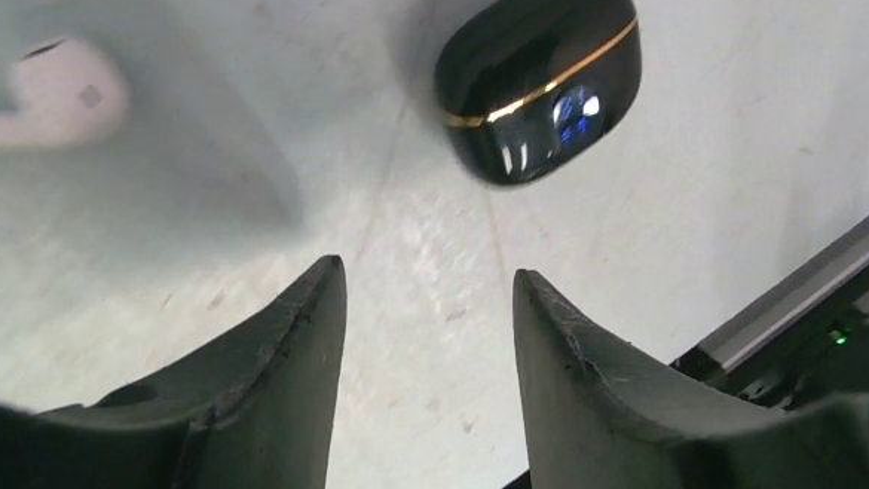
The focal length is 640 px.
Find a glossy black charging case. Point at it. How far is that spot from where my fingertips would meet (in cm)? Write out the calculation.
Where the fingertips would meet: pixel (424, 281), depth: about 14.9 cm
Glossy black charging case: pixel (538, 69), depth: about 13.7 cm
Ahead = object depth - fingertip depth = 13.7 - 14.9 = -1.2 cm
Right of the fingertips: about 2.5 cm
Down from the fingertips: about -4.7 cm
Total distance = sqrt(ahead^2 + right^2 + down^2) = sqrt((-1.2)^2 + 2.5^2 + (-4.7)^2) = 5.5 cm
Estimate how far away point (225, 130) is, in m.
0.13
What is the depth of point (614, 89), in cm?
15.2
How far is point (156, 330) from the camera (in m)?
0.15
